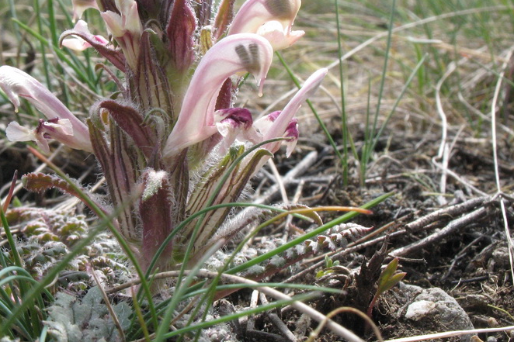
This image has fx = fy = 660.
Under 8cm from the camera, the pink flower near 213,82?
no

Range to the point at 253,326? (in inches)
5.0in

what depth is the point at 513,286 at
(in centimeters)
13.3cm

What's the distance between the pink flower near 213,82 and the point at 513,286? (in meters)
0.074m

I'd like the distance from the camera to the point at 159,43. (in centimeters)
12.8cm

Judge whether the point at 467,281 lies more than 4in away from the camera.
yes

